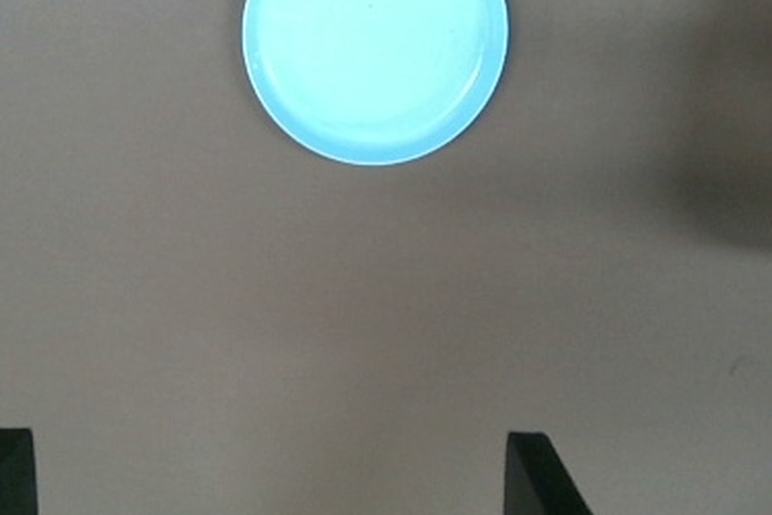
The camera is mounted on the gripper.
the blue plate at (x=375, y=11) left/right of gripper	Right.
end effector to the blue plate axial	41.4 cm.
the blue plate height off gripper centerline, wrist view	Up by 14.3 cm.
